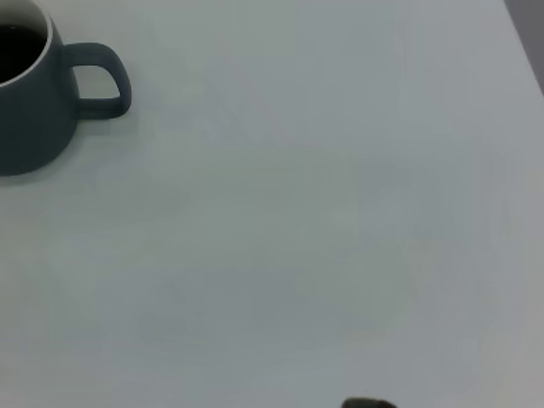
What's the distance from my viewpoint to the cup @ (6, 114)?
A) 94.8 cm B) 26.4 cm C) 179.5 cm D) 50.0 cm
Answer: D) 50.0 cm
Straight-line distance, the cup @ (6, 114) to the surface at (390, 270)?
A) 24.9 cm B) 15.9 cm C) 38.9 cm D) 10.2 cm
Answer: A) 24.9 cm
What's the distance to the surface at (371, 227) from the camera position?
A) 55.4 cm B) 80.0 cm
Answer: A) 55.4 cm
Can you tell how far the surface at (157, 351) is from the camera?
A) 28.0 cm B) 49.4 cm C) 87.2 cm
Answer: B) 49.4 cm
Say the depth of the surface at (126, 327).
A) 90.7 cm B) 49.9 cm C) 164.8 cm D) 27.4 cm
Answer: B) 49.9 cm
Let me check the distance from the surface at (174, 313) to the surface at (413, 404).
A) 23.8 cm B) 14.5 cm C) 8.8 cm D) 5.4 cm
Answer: B) 14.5 cm
